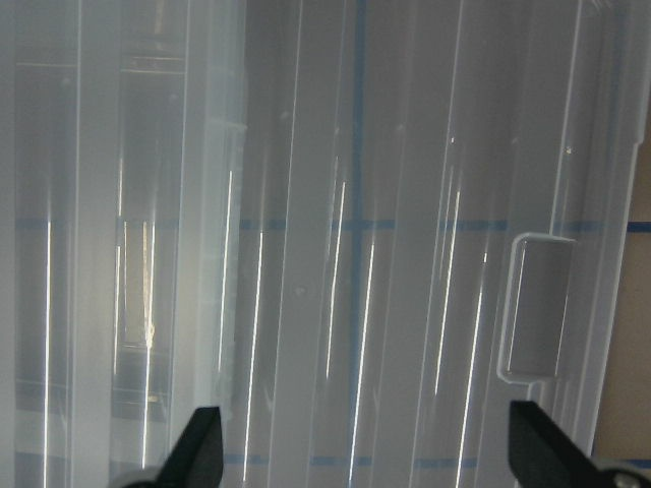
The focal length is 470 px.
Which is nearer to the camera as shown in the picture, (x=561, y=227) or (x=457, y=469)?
(x=561, y=227)

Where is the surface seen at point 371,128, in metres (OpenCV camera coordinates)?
(0.041, -0.107, 0.437)

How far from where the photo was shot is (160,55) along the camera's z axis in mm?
431

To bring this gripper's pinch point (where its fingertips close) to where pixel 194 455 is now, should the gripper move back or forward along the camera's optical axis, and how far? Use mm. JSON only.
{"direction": "back", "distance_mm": 43}

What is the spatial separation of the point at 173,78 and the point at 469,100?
0.892 feet

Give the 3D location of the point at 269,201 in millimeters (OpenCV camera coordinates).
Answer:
(-55, -40, 447)

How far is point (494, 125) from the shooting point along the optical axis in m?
0.43

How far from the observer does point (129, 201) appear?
447 millimetres

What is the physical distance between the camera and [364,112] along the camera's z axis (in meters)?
0.44

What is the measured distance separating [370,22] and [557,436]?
1.293ft

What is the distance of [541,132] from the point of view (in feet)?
1.43

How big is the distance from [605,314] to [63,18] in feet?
1.89

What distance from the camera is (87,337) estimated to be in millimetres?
461

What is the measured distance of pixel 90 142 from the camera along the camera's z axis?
44.1 centimetres

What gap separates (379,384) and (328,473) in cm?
10.6

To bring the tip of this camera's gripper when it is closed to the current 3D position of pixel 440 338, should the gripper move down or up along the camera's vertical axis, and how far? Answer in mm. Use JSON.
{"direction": "down", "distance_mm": 34}

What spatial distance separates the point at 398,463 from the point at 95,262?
0.36 m

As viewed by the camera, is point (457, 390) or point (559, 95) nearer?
point (559, 95)

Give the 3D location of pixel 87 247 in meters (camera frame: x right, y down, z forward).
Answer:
(-0.229, 0.003, 0.452)

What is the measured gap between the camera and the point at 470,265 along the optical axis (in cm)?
45.0

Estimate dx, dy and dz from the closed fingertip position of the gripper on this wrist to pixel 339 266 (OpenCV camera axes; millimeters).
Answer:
(-1, -36, 293)

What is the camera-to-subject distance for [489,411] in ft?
1.53

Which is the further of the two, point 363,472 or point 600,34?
point 363,472

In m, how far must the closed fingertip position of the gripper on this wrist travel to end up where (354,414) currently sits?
0.33

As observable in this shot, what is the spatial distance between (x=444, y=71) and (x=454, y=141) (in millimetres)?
64
